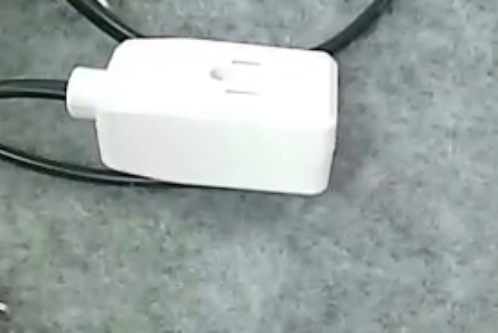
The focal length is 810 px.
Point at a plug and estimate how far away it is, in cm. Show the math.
Position in the image: (213, 114)
Endpoints: (67, 101), (337, 124)
Apparent size = sqrt((337 - 67)^2 + (124 - 101)^2) = 271 px
Real size ≈ 5.7 cm
Depth = focal length * real size / apparent size = 810 * 5.7 / 271 = 17.0 cm
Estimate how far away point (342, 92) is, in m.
0.20
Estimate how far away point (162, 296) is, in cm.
17.9
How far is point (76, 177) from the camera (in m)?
0.19
